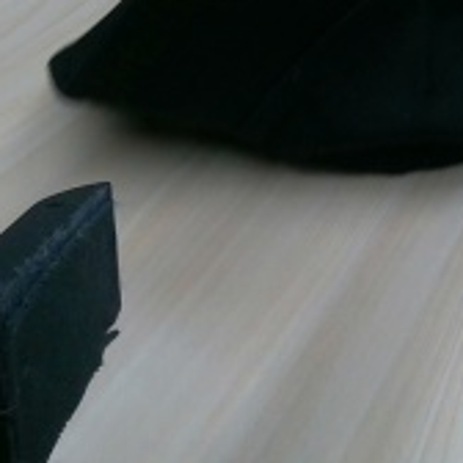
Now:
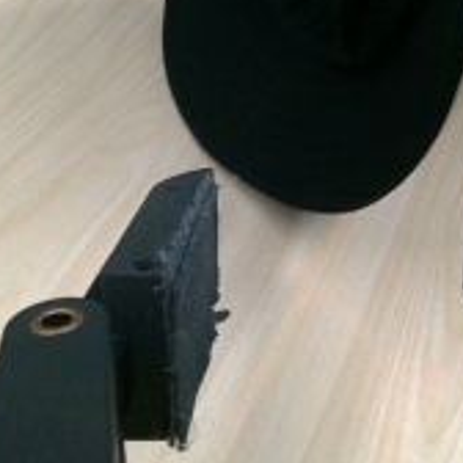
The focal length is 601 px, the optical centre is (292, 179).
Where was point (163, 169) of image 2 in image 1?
hidden
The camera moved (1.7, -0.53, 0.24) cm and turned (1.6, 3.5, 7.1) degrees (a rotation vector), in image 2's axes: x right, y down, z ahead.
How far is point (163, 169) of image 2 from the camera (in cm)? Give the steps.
In image 1: hidden, so can't triangulate
Estimated depth: about 28.8 cm
